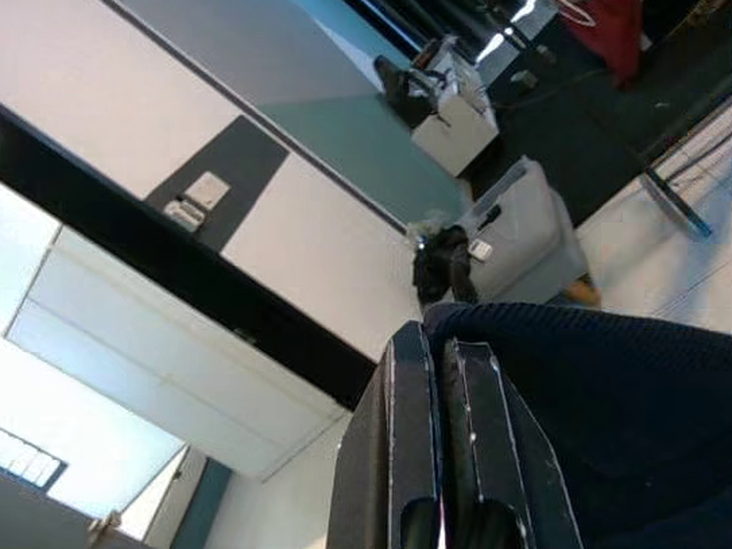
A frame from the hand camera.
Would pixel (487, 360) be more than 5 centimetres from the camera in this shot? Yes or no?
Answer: yes
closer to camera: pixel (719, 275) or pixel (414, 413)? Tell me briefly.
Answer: It's pixel (414, 413).
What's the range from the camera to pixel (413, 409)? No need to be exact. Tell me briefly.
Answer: 8 centimetres, roughly.
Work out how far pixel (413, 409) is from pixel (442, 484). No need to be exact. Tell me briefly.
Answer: 1 centimetre
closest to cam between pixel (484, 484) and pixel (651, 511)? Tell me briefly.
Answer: Pixel (484, 484) is closer to the camera.
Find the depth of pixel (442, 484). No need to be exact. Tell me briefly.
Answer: The camera is 7 centimetres from pixel (442, 484).
